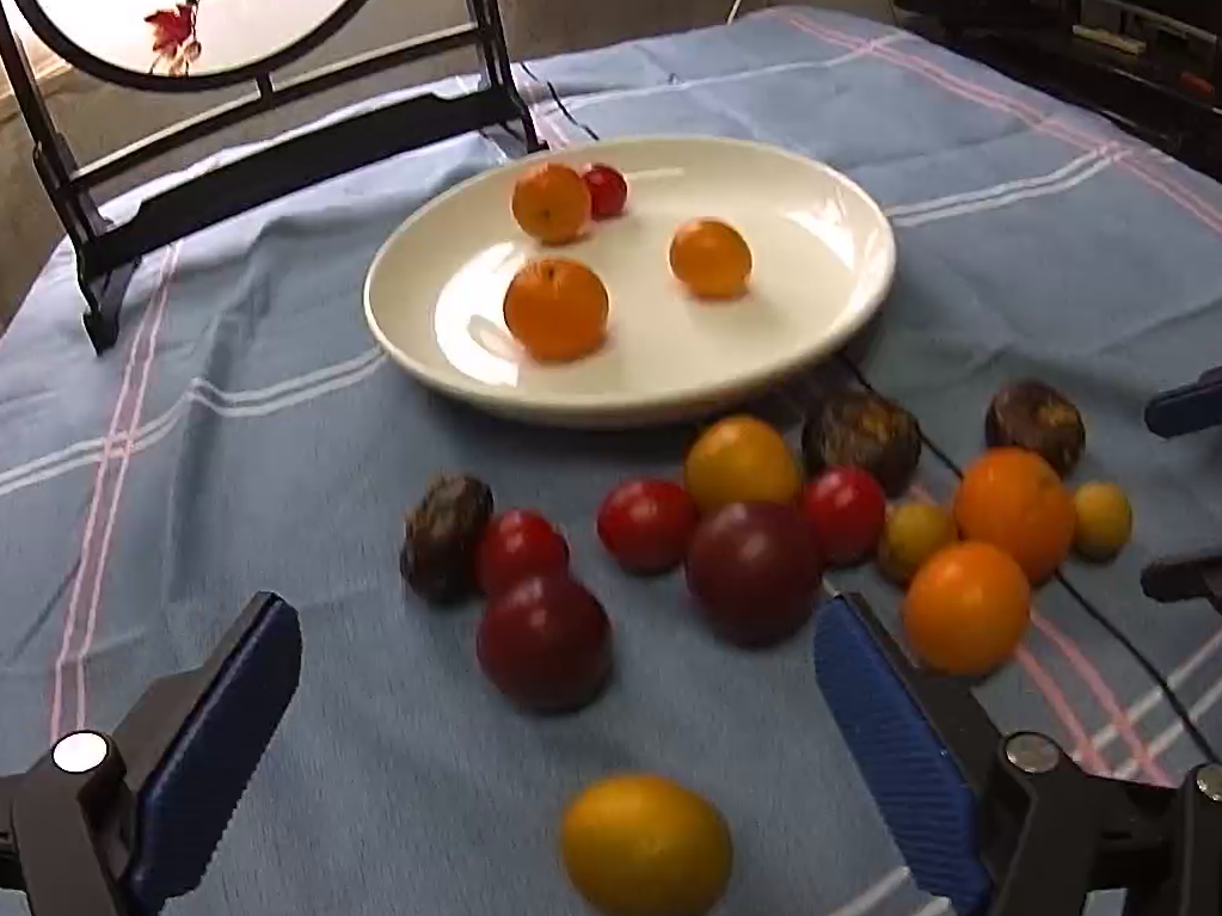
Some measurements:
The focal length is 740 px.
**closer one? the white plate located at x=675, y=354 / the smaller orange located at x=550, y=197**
white plate

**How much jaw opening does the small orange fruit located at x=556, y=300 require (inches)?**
1.7

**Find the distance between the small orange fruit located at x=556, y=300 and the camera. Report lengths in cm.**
30.1

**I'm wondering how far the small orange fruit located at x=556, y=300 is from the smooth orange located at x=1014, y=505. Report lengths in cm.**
19.2

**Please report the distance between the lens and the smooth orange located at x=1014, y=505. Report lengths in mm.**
187

